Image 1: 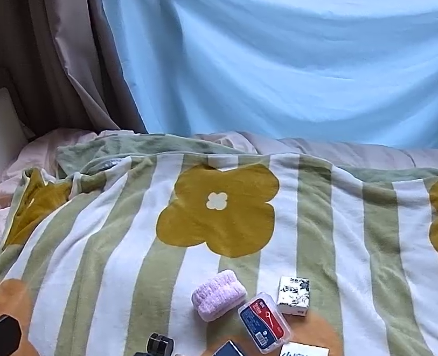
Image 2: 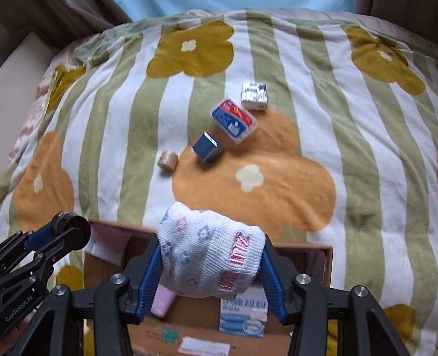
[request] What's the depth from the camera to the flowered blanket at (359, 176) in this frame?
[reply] Approximately 29 centimetres.
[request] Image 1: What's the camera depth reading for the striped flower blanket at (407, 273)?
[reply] Approximately 49 centimetres.
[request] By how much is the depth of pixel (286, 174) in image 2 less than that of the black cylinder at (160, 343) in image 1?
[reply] 14 centimetres.
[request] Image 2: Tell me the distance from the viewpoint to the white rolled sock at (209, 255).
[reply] Approximately 9 centimetres.
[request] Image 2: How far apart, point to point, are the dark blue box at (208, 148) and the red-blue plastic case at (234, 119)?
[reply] Approximately 7 centimetres.
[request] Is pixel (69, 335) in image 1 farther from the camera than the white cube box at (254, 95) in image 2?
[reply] Yes.
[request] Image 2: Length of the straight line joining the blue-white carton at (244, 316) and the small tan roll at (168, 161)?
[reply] Approximately 29 centimetres.
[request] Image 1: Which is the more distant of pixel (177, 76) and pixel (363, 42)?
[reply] Pixel (177, 76).
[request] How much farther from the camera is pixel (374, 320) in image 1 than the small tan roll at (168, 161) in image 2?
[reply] 6 centimetres.
